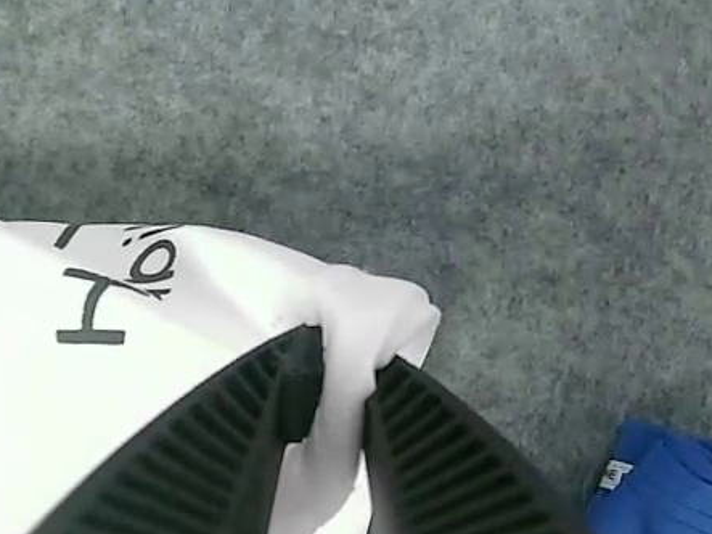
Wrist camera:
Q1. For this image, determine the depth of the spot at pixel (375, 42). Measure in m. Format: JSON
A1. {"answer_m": 0.250}

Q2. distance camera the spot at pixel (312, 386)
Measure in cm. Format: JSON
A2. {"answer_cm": 12.4}

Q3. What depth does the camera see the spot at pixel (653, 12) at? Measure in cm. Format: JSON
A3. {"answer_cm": 26.3}

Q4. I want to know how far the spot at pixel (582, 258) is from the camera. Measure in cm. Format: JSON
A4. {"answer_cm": 26.1}

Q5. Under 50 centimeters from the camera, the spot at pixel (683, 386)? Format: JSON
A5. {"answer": true}

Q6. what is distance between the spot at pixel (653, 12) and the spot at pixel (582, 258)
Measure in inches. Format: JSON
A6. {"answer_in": 3.8}

